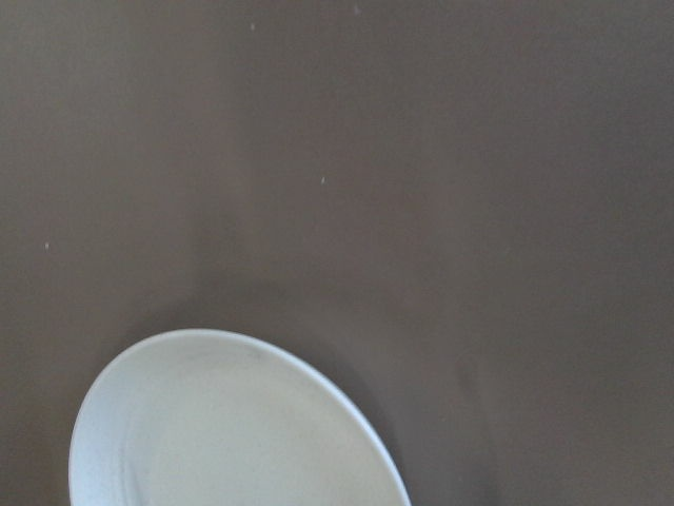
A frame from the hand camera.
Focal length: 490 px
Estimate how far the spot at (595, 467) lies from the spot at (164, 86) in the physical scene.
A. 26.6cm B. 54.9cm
A. 26.6cm
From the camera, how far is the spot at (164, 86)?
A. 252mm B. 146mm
A. 252mm
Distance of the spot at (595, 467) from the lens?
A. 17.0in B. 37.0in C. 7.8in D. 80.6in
C. 7.8in
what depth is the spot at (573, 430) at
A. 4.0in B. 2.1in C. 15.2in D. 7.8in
D. 7.8in
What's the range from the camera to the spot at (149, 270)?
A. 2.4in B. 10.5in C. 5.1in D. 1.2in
B. 10.5in
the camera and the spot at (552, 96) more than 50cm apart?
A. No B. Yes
A. No
